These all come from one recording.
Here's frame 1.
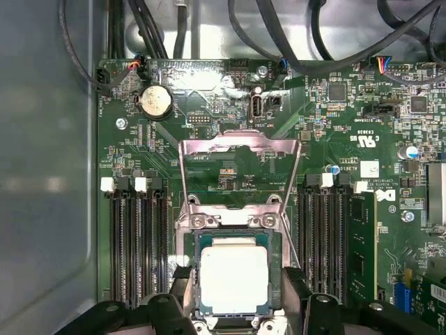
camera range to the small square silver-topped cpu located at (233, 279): 17.8 centimeters.
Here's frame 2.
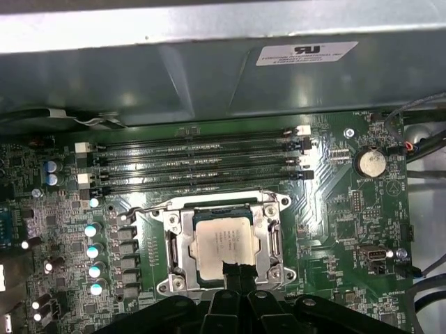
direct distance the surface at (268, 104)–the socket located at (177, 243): 11.4 centimeters.
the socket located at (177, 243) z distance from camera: 19.7 centimeters.
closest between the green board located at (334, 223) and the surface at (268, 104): The surface at (268, 104).
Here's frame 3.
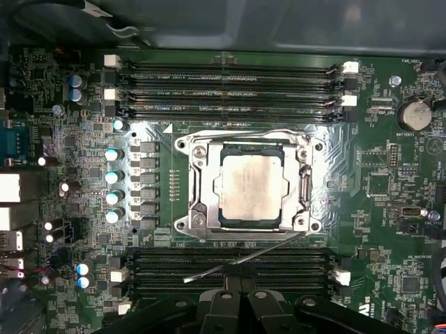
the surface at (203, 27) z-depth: 16.3 centimeters.
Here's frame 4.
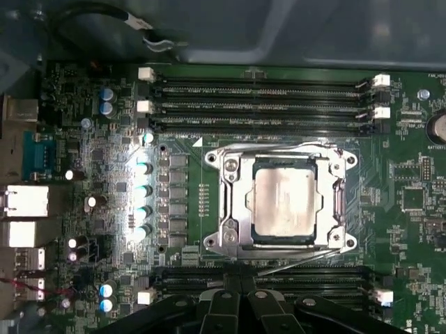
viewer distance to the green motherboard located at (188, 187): 18.4 centimeters.
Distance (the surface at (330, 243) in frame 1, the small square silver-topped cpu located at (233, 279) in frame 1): 6.9 centimeters.
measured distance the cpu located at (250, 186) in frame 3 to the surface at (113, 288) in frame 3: 11.1 centimeters.
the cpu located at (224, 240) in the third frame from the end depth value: 19.7 centimeters.
